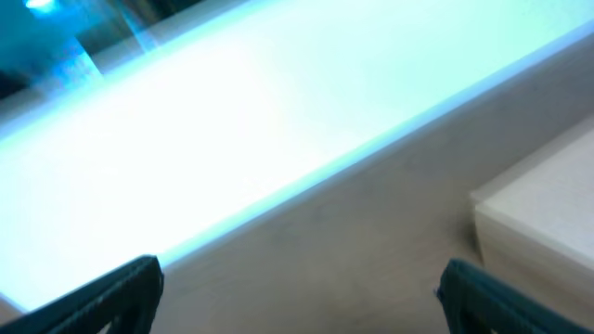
Operator: Less than 10 inches from the camera: is that where the point at (x=329, y=41) is?
Robot: no
Operator: What is the true 3D distance from the point at (x=329, y=41) to the point at (x=173, y=230)? Round it.
Robot: 19 inches
Operator: How far away from the viewer does the point at (x=466, y=287) sit? Round it.
Robot: Its depth is about 3 inches.
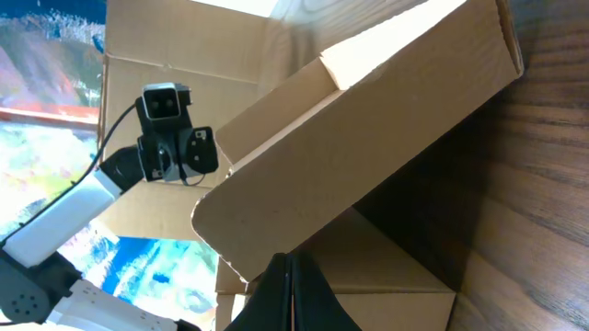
Operator: Less than 4.2 inches from the camera: is that where the point at (x=392, y=194) is?
Robot: no
Operator: What is the true 3D distance from the point at (x=44, y=261) to the point at (x=91, y=50)? Round it.
Robot: 27 inches
Operator: How far away from the viewer does the point at (x=451, y=107) sit? Round it.
Robot: Its depth is about 4 inches.
